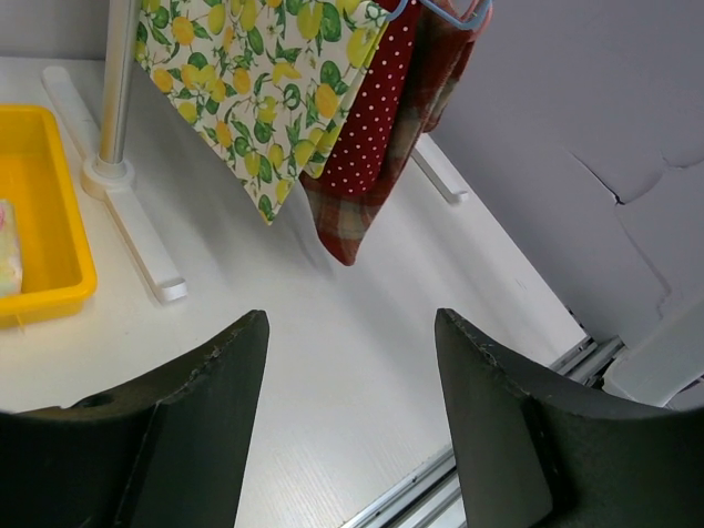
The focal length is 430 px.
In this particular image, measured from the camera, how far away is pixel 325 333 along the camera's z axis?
0.536 meters

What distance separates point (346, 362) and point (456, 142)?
0.622 meters

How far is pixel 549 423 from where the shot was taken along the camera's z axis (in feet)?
0.215

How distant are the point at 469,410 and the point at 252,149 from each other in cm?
33.0

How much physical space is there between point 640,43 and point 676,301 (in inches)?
15.87

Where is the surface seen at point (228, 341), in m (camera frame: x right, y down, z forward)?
(-0.032, 0.020, 0.112)

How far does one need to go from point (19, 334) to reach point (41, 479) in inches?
17.93

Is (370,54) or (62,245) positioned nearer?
(370,54)

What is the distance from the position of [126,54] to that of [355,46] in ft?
0.801

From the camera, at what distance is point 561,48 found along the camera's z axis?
2.410 ft

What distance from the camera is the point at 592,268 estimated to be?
78.6 centimetres

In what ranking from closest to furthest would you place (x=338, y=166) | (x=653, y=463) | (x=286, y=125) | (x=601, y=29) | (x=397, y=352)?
(x=653, y=463) < (x=286, y=125) < (x=338, y=166) < (x=397, y=352) < (x=601, y=29)

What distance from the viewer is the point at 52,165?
0.467 m

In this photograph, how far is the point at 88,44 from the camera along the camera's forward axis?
0.622m

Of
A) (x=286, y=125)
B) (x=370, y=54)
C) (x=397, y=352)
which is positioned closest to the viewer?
(x=370, y=54)

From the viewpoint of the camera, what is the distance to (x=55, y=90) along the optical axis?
0.570 metres

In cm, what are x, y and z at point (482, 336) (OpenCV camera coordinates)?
(3.5, 1.9, 11.5)

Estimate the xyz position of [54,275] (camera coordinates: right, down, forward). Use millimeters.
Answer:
(-307, 12, 447)

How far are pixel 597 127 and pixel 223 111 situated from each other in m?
0.629

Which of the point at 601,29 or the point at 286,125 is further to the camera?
the point at 601,29

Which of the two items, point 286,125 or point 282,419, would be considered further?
point 282,419

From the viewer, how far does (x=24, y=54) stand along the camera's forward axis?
23.30 inches

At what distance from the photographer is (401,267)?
653mm
